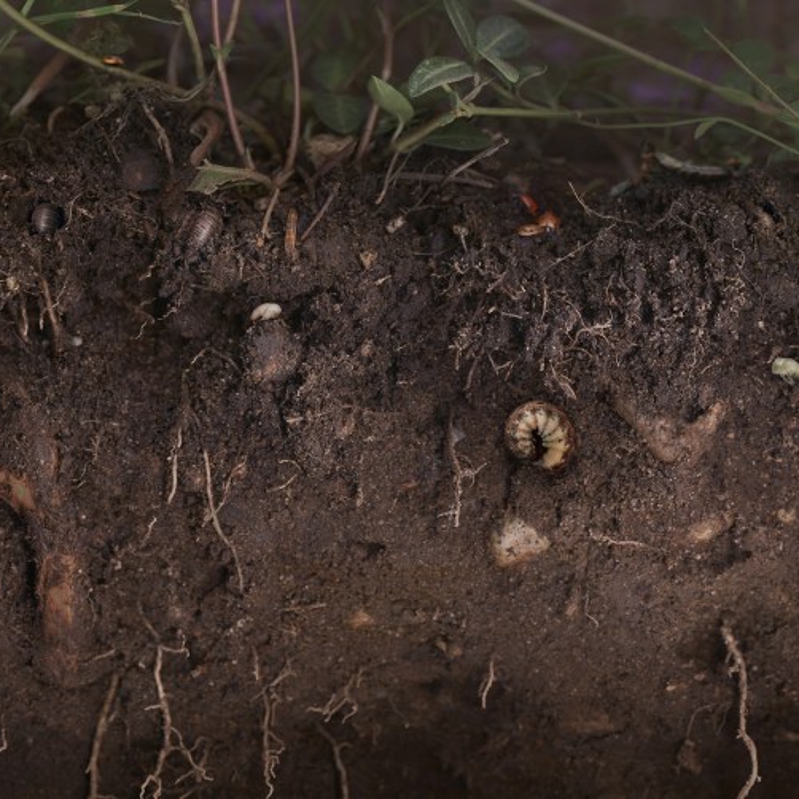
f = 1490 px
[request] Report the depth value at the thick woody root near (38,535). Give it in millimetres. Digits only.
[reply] 311
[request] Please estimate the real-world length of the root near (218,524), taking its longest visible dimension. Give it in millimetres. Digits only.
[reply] 30
